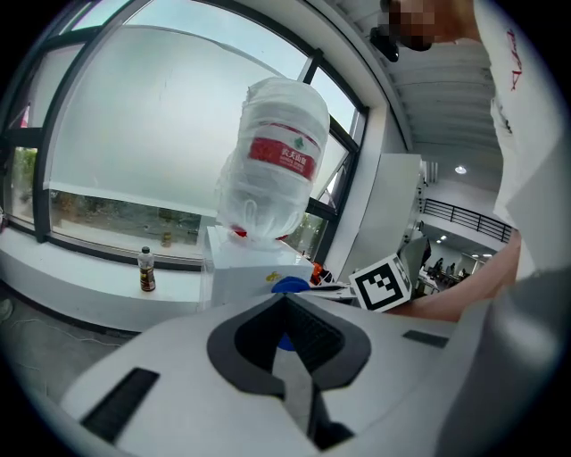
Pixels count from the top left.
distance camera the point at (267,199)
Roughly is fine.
31 centimetres from the camera.
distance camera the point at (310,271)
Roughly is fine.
41 centimetres from the camera.
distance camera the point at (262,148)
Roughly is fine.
28 centimetres from the camera.
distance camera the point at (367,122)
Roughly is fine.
125 centimetres from the camera.
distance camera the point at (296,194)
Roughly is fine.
34 centimetres from the camera.
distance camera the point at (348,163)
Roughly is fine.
138 centimetres from the camera.
